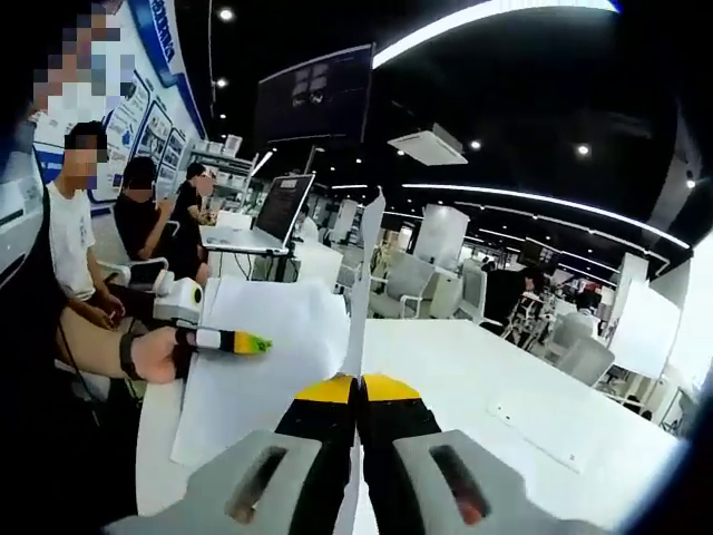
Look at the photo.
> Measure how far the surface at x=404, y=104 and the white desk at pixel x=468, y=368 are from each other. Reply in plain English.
~3.19m
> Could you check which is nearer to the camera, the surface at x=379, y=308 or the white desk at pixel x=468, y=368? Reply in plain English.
The white desk at pixel x=468, y=368 sits closer.
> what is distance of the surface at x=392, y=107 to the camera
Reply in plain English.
Depth: 2.68m.
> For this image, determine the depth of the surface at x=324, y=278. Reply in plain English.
Roughly 2.16m.
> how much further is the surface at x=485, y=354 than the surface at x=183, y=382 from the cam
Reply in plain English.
0.43m, approximately.
